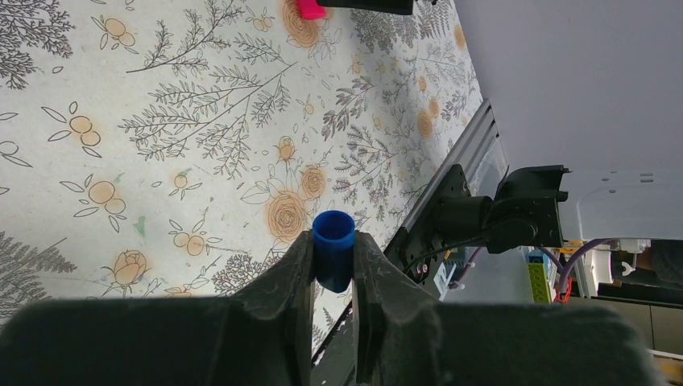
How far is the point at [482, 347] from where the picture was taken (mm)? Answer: 31
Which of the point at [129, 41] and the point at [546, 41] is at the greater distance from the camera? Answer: point at [546, 41]
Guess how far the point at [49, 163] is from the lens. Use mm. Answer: 170
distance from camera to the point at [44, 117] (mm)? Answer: 170
